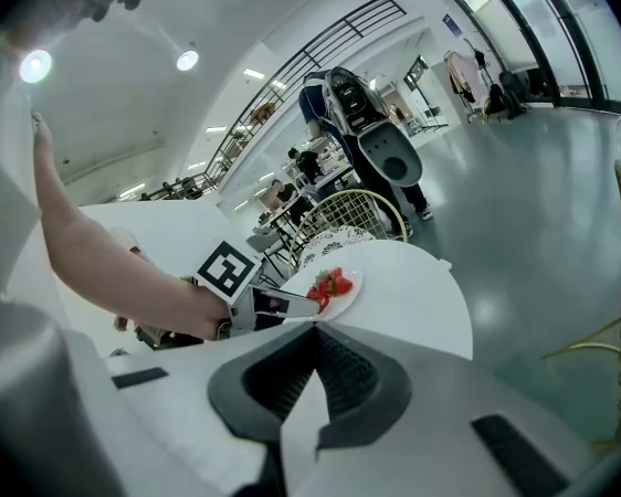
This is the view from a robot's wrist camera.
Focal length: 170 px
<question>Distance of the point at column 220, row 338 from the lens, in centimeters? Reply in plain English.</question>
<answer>From the viewpoint of this photo, the point at column 220, row 338 is 20.8 centimeters away.</answer>
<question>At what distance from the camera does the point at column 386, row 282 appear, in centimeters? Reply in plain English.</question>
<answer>Looking through the camera, the point at column 386, row 282 is about 26.0 centimeters away.</answer>
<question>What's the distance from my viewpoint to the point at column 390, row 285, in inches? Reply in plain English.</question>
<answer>The point at column 390, row 285 appears at a camera distance of 9.7 inches.</answer>
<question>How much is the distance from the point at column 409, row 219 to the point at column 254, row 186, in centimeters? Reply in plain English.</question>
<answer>The vector from the point at column 409, row 219 to the point at column 254, row 186 has a length of 493.4 centimeters.</answer>
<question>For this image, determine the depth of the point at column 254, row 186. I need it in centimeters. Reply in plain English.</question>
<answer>Along the camera's viewing axis, the point at column 254, row 186 is 514.6 centimeters out.</answer>
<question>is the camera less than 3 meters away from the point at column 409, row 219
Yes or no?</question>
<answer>Yes</answer>
